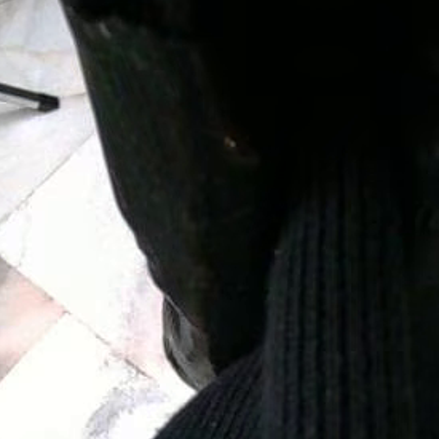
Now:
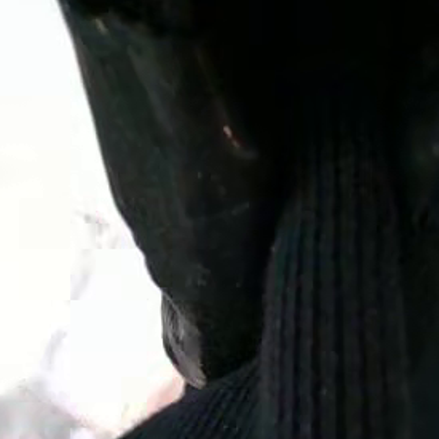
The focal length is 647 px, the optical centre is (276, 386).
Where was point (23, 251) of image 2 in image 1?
[60, 375]
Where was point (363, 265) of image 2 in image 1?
on the gripper
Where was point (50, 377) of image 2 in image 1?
out of view
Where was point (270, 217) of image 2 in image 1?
on the gripper
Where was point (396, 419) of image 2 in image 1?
on the gripper
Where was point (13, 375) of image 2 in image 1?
out of view
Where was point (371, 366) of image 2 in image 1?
on the gripper
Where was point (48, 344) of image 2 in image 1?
out of view
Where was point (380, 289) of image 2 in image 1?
on the gripper
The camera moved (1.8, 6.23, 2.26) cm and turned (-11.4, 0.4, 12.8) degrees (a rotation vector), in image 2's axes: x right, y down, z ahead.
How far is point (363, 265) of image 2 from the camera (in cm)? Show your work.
Match in image 1: it moves with the camera, so can't triangulate
Depth: about 5.7 cm
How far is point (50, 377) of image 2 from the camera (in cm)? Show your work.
Match in image 1: out of view, so can't triangulate
Depth: about 93.9 cm
